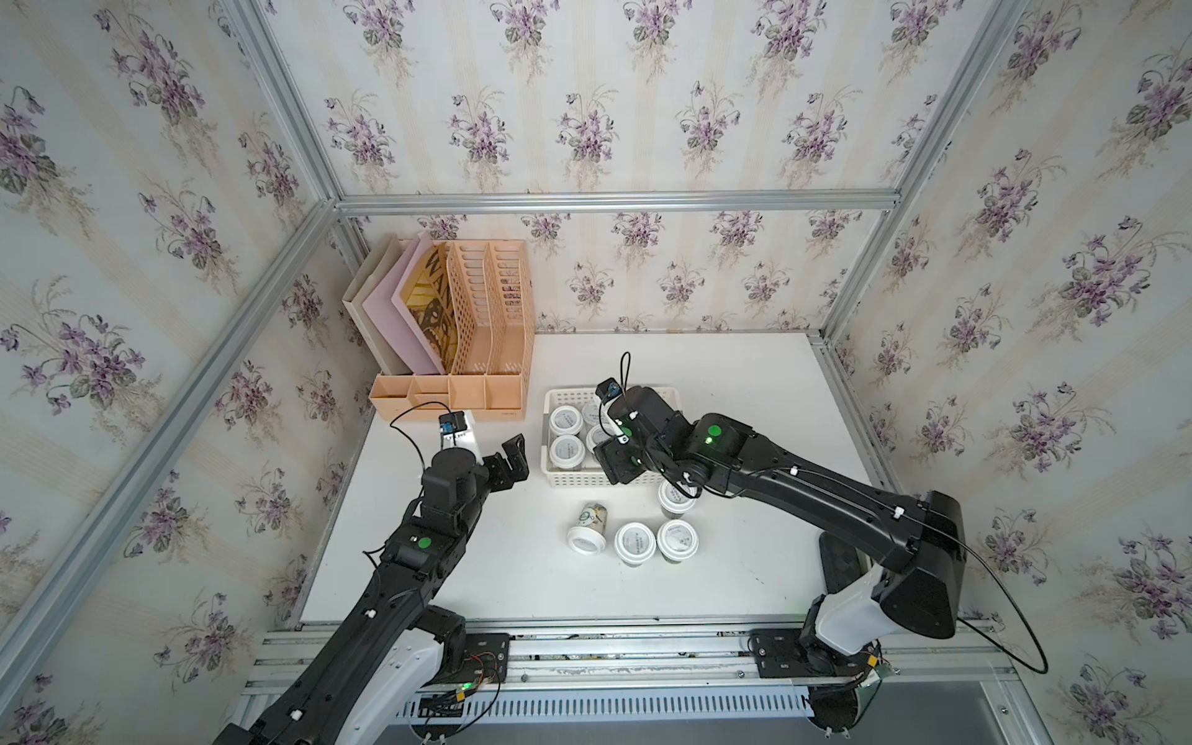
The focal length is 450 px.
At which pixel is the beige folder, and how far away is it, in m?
(384, 352), 0.963 m
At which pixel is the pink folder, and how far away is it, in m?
(401, 332), 0.936 m
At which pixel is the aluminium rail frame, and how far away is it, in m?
(576, 673), 0.735 m
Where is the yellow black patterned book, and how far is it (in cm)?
(439, 330), 103.3 cm
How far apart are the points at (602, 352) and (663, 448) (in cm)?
69.5
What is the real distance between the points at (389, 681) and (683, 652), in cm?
45.9
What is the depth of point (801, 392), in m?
1.11
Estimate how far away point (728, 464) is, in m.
0.49
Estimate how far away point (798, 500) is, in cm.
46.8
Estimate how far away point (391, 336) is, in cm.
93.5
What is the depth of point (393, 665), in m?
0.57
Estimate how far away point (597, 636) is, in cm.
77.9
